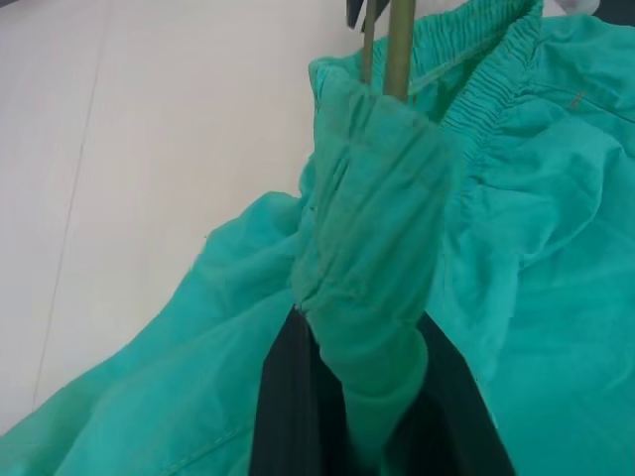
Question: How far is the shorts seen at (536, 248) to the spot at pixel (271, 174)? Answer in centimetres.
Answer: 17.2 cm

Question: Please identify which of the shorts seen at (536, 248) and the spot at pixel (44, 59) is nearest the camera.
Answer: the shorts seen at (536, 248)

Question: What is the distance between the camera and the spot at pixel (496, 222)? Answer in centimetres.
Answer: 11.9 cm

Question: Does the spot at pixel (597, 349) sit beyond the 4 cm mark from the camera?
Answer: yes

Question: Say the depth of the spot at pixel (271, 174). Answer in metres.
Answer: 0.252 m

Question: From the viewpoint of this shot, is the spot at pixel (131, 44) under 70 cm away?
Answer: yes

